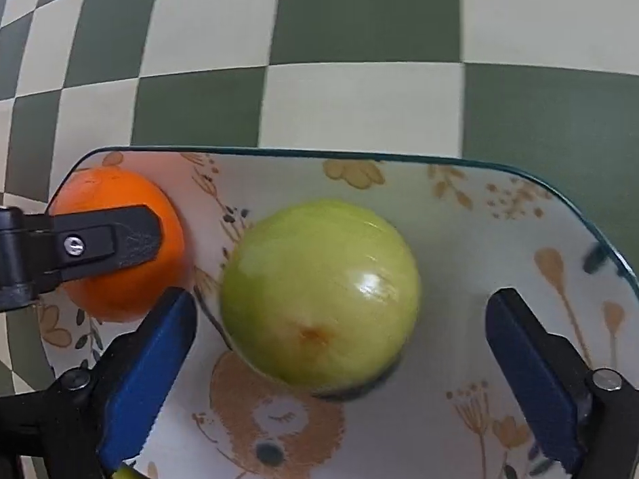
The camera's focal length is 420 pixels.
<question>How far should the jaws open to grab the green apple near <320, 291>? [centimetres] Digits only.</question>
<answer>5.1</answer>
<question>As seen in the photo, which lies farther from the camera: the orange near <128, 293> or the green apple near <320, 291>?</question>
<answer>orange</answer>
<question>How much distance lies between the orange near <128, 293> and the green apple near <320, 291>, point to point? [centimetres] Digits only.</question>
<answer>8.3</answer>
